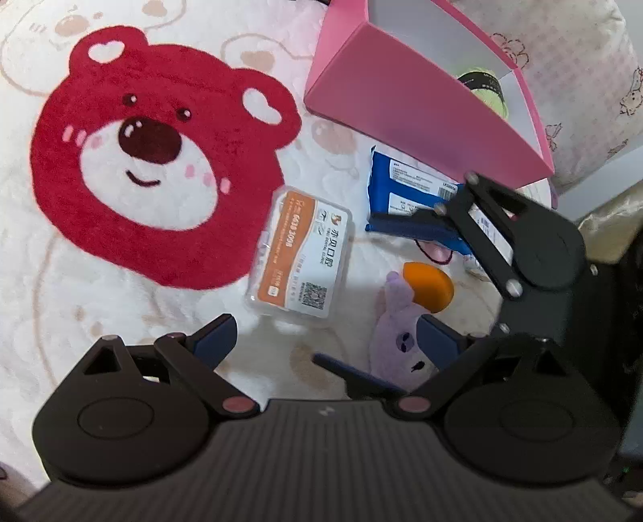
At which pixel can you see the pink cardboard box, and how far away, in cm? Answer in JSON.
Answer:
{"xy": [406, 105], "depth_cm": 23.7}

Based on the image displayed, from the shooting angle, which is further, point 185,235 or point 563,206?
point 563,206

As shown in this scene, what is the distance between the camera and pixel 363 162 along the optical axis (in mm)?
283

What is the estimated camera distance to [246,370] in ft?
0.606

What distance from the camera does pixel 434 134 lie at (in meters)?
0.269

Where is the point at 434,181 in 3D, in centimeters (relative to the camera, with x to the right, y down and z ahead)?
(11.5, -7.0, 29.5)

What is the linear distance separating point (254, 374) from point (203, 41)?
0.300 metres

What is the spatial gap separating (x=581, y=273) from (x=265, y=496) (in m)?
0.155

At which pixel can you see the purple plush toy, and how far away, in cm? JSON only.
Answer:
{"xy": [396, 341], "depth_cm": 21.7}

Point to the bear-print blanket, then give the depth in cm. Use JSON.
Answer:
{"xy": [120, 281], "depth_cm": 15.8}

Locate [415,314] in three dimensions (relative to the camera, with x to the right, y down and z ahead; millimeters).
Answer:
(72, 53, 228)

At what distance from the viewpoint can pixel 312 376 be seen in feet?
0.681

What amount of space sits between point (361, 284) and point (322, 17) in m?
0.338

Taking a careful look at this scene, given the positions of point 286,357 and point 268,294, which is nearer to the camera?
point 268,294

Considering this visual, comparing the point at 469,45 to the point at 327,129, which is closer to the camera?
the point at 327,129

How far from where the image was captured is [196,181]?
0.203m

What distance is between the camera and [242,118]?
0.230 meters

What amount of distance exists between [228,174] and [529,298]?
213 millimetres

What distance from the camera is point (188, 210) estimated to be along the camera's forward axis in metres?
0.196

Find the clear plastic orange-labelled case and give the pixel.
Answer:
(302, 257)

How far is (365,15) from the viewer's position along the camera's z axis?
0.530 ft
